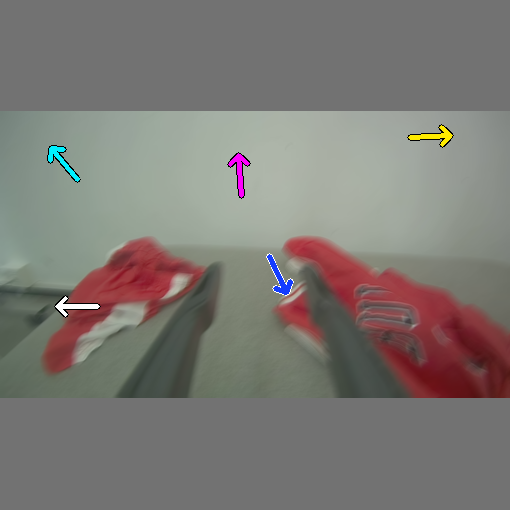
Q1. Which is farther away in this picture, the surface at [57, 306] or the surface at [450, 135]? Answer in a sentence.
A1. Comparing the surface at [450, 135] and the surface at [57, 306], the more distant object is the surface at [57, 306].

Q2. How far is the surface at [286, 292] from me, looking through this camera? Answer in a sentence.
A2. The range from the camera to the surface at [286, 292] is 330 millimeters.

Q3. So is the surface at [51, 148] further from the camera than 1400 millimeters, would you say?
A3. no

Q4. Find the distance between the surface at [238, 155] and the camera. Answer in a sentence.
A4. The camera sees the surface at [238, 155] at a depth of 592 millimeters.

